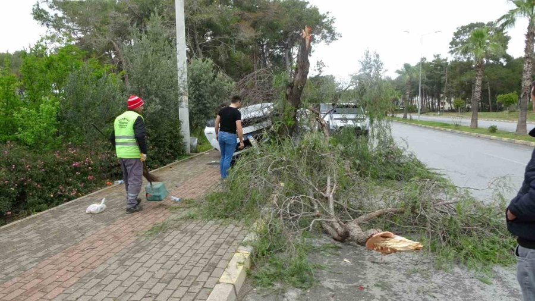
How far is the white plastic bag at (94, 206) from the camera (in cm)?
559.4
